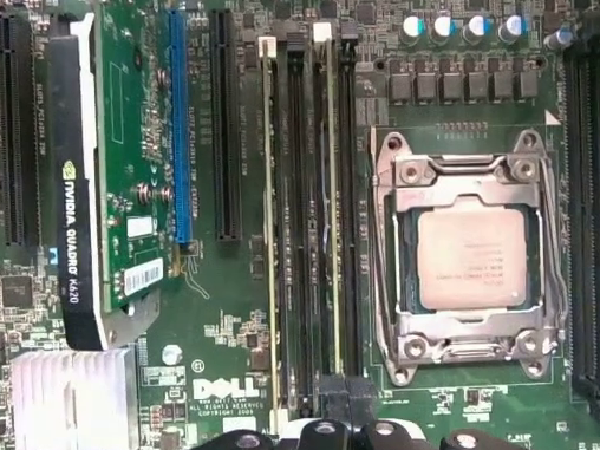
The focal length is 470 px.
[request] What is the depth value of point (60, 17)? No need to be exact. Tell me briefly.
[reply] The depth is 179 mm.
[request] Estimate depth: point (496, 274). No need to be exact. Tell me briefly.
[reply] Maybe 184 mm.
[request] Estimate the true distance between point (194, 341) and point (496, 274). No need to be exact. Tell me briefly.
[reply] 125 mm
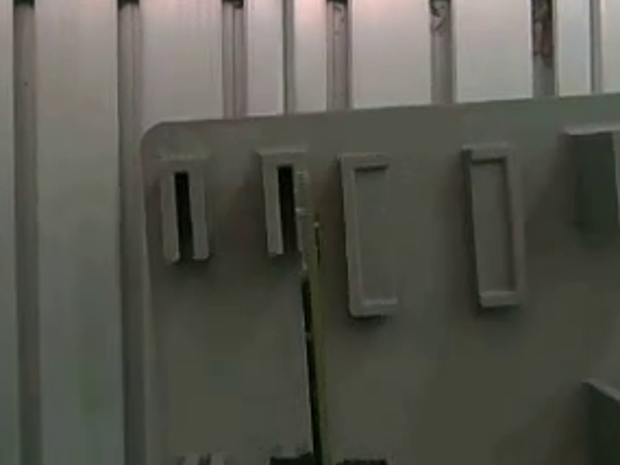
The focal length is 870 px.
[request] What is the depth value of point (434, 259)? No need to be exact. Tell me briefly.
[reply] The depth is 325 mm.
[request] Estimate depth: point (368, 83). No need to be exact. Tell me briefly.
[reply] Maybe 327 mm.
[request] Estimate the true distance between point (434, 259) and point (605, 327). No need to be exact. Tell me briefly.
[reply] 70 mm
